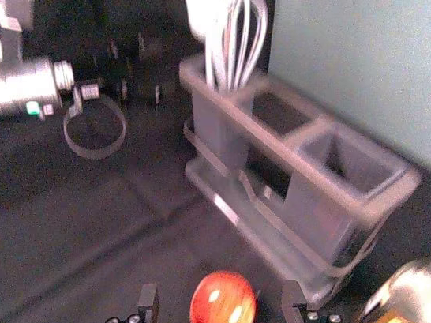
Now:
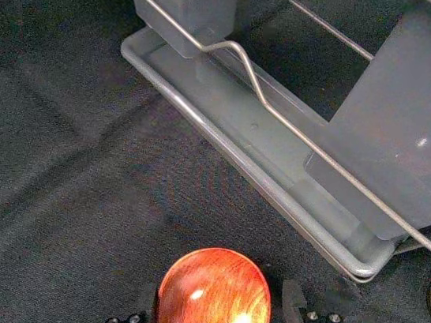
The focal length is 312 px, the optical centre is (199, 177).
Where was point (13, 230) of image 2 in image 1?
[115, 263]
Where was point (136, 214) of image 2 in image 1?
[184, 259]
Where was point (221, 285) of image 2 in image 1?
[230, 294]
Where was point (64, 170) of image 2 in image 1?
[145, 232]
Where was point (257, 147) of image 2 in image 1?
[257, 225]
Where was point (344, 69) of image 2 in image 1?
hidden
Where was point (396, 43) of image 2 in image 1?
[291, 176]
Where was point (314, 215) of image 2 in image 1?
[288, 265]
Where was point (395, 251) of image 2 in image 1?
[334, 286]
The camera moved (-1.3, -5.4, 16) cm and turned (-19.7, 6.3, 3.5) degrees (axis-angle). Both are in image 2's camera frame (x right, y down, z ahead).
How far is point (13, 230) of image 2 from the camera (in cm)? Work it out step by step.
In image 1: (115, 263)
Lens distortion: small
Corrected for the turn = (115, 263) rotated by (19.7, -6.3, -3.5) degrees = (83, 161)
Parallax in x = 83 - 13 = 70 px
Pixels from centre = 83 - 199 = -116 px
Depth = (focal length * move right - pixels from centre * move ahead) / parallax = (312 * (-1.3) - (-116) * 16) / 70 = (-405.6 - (-1856)) / 70 = 1450.4 / 70 = 20.7 cm
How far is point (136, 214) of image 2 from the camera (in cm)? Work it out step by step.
In image 1: (184, 259)
Lens distortion: small
Corrected for the turn = (184, 259) rotated by (19.7, -6.3, -3.5) degrees = (152, 152)
Parallax in y = 152 - 214 = -62 px
Pixels from centre = 152 - 177 = -25 px
Depth = (focal length * move down - pixels from centre * move ahead) / parallax = (312 * (-5.4) - (-25) * 16) / (-62) = (-1684.8 - (-400)) / (-62) = -1284.8 / (-62) = 20.7 cm
